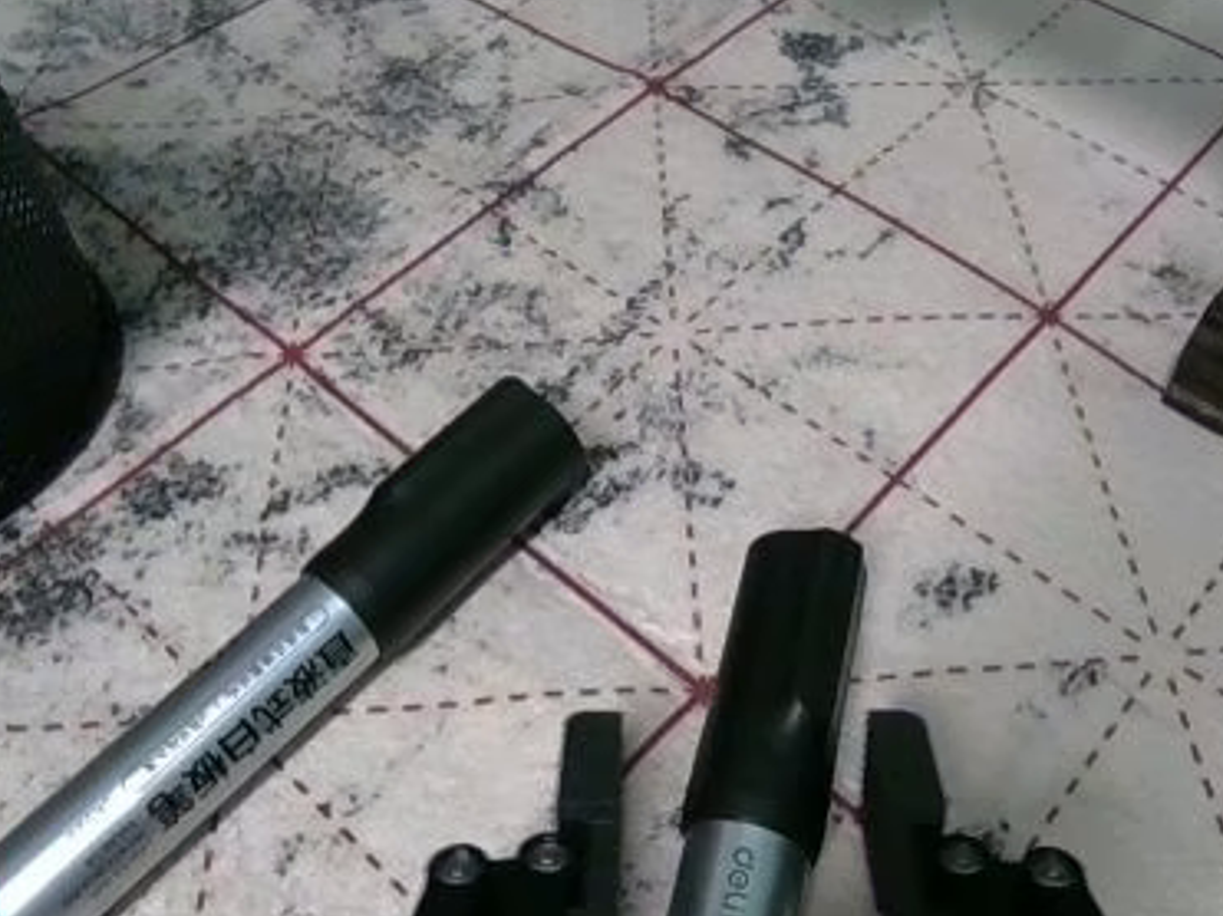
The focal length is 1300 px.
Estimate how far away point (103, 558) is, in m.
0.210
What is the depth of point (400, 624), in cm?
19.2
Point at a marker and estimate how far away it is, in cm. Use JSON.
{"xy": [440, 522], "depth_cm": 19.7}
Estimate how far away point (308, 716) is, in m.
0.186
